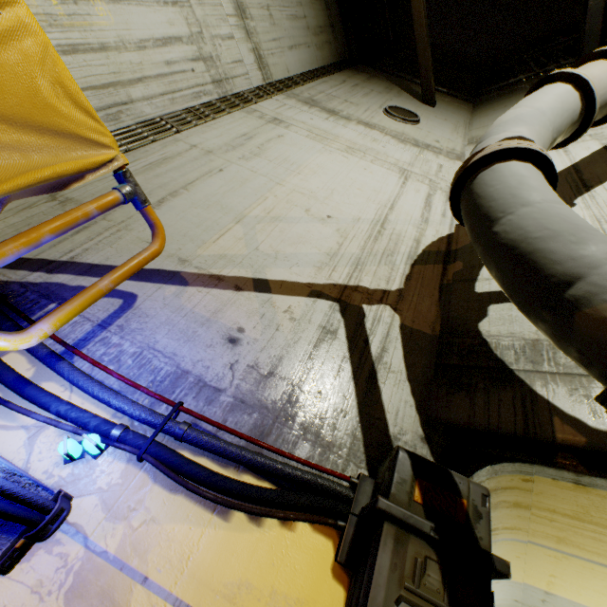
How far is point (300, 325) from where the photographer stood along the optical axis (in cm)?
229

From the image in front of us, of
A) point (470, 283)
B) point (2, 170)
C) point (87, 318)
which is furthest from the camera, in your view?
point (470, 283)

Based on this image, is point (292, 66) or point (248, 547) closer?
point (248, 547)

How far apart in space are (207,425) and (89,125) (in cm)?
173

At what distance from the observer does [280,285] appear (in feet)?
8.27

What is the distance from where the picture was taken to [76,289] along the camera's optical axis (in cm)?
210

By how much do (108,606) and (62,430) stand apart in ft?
2.61

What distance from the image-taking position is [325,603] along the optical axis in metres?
1.32

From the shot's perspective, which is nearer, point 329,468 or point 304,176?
point 329,468

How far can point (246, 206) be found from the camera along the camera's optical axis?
3180 mm

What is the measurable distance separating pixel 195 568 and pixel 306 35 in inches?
384

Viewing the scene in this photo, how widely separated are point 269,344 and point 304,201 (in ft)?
6.59

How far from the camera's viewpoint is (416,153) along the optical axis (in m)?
5.31

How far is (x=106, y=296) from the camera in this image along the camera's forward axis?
2.11 meters

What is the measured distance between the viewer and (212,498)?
4.65 ft

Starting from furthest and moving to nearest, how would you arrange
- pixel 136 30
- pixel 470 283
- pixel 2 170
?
1. pixel 136 30
2. pixel 470 283
3. pixel 2 170

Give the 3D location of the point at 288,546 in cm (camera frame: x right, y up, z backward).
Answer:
(-7, -114, -142)

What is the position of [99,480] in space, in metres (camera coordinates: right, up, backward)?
(-0.97, -0.84, -1.44)

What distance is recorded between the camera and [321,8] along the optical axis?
8.08 meters

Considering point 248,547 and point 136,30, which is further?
point 136,30

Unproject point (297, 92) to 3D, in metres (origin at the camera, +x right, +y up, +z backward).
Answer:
(-0.13, 4.34, -6.24)

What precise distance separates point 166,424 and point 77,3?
14.8 ft

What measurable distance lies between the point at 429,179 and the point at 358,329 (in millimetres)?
3424
